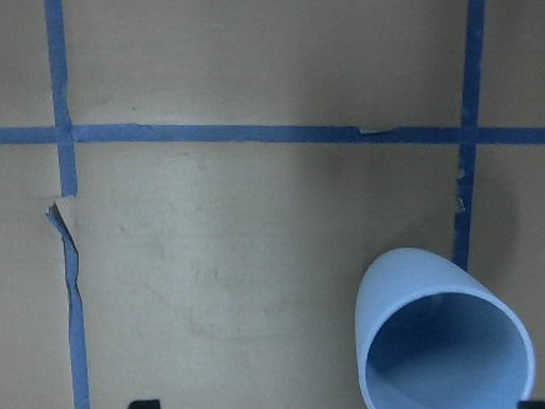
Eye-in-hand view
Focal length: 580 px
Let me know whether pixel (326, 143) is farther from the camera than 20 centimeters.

Yes

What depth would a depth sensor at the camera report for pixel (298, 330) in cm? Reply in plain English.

The depth is 36.8 centimeters.

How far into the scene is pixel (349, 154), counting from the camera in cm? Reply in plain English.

Approximately 34.4 centimeters.

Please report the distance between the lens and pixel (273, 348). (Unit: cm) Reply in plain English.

37.1 centimeters from the camera.

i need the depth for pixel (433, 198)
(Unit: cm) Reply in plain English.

Its depth is about 34.7 centimeters.

